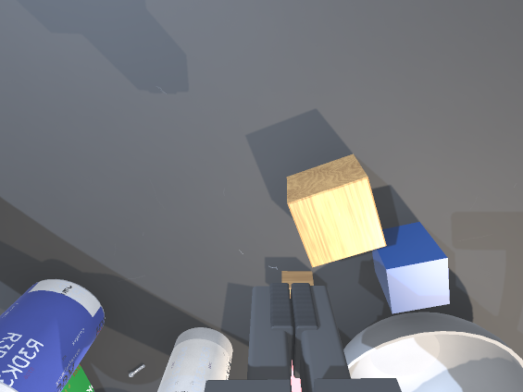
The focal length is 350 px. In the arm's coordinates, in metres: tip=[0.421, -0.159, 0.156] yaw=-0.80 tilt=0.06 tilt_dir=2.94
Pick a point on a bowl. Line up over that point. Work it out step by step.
Bowl: at (446, 374)
Spot straight below the gripper: (287, 192)
Offset right in the image: about 0.165 m
Offset up in the image: about -0.189 m
Image right, in the arm's axes = (cos(yaw), sin(yaw)) = (cos(-0.80), sin(-0.80)) = (0.697, -0.717)
Image up, in the arm's axes = (-sin(yaw), cos(yaw)) = (0.717, 0.697)
Move = offset right * image right + offset up * image up = 0.165 * (0.697, -0.717) + (-0.189) * (0.717, 0.697) = (-0.021, -0.250) m
Target = tip + move = (0.421, -0.159) + (-0.021, -0.250) = (0.400, -0.409) m
Distance to move = sqrt((-0.021)^2 + (-0.250)^2) = 0.251 m
Already lined up (within 0.02 m)? 0.251 >= 0.02, so no
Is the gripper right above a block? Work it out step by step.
Block: at (412, 269)
Spot straight below the gripper: (287, 192)
Offset right in the image: about 0.087 m
Offset up in the image: about -0.033 m
Image right, in the arm's axes = (cos(yaw), sin(yaw)) = (cos(-0.80), sin(-0.80)) = (0.697, -0.717)
Image up, in the arm's axes = (-sin(yaw), cos(yaw)) = (0.717, 0.697)
Move = offset right * image right + offset up * image up = 0.087 * (0.697, -0.717) + (-0.033) * (0.717, 0.697) = (0.037, -0.085) m
Target = tip + move = (0.421, -0.159) + (0.037, -0.085) = (0.458, -0.244) m
Distance to move = sqrt(0.037^2 + (-0.085)^2) = 0.093 m
Lined up (within 0.02 m)? 0.093 >= 0.02, so no
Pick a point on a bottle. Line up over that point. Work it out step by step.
Bottle: at (186, 385)
Spot straight below the gripper: (287, 192)
Offset right in the image: about -0.078 m
Offset up in the image: about -0.143 m
Image right, in the arm's axes = (cos(yaw), sin(yaw)) = (cos(-0.80), sin(-0.80)) = (0.697, -0.717)
Image up, in the arm's axes = (-sin(yaw), cos(yaw)) = (0.717, 0.697)
Move = offset right * image right + offset up * image up = -0.078 * (0.697, -0.717) + (-0.143) * (0.717, 0.697) = (-0.157, -0.044) m
Target = tip + move = (0.421, -0.159) + (-0.157, -0.044) = (0.264, -0.203) m
Distance to move = sqrt((-0.157)^2 + (-0.044)^2) = 0.163 m
Already lined up (within 0.02 m)? 0.163 >= 0.02, so no
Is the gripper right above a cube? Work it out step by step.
Cube: at (334, 211)
Spot straight below the gripper: (287, 192)
Offset right in the image: about 0.030 m
Offset up in the image: about 0.009 m (measured parallel to the ground, though from here the point appears below the landing spot)
Image right, in the arm's axes = (cos(yaw), sin(yaw)) = (cos(-0.80), sin(-0.80)) = (0.697, -0.717)
Image up, in the arm's axes = (-sin(yaw), cos(yaw)) = (0.717, 0.697)
Move = offset right * image right + offset up * image up = 0.030 * (0.697, -0.717) + 0.009 * (0.717, 0.697) = (0.027, -0.015) m
Target = tip + move = (0.421, -0.159) + (0.027, -0.015) = (0.448, -0.174) m
Distance to move = sqrt(0.027^2 + (-0.015)^2) = 0.031 m
Lined up (within 0.02 m)? 0.031 >= 0.02, so no
